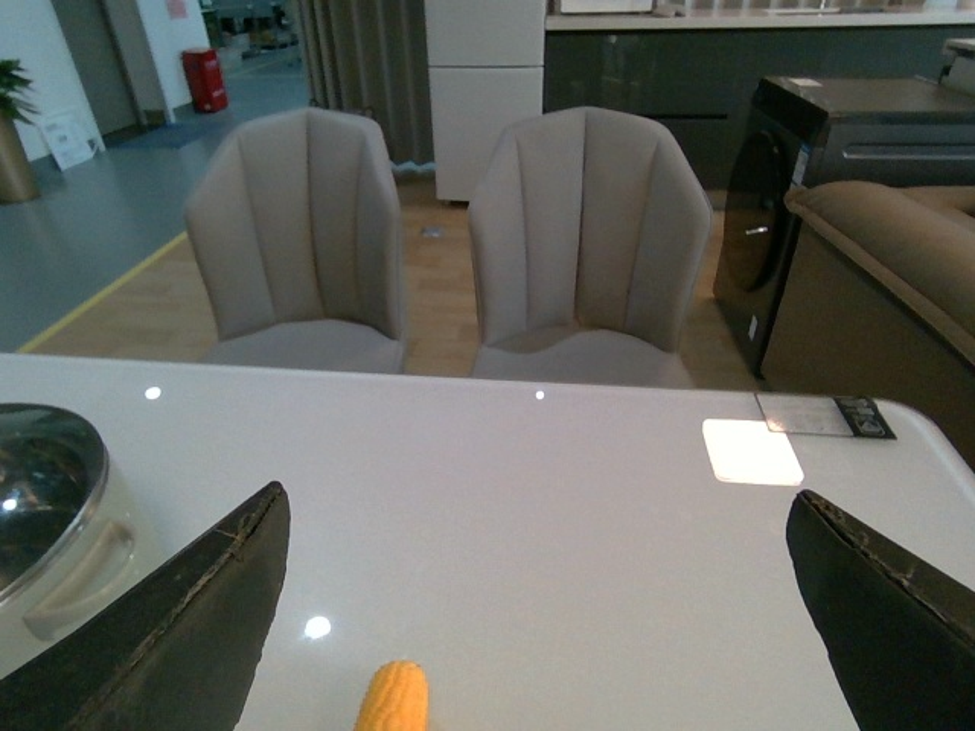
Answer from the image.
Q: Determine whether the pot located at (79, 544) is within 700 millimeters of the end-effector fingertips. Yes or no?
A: Yes.
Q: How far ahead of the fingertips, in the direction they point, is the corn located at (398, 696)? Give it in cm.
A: 14.7 centimeters.
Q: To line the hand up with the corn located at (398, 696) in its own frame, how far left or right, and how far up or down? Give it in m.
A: Left by 0.064 meters, down by 0.292 meters.
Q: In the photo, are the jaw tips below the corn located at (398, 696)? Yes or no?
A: No.
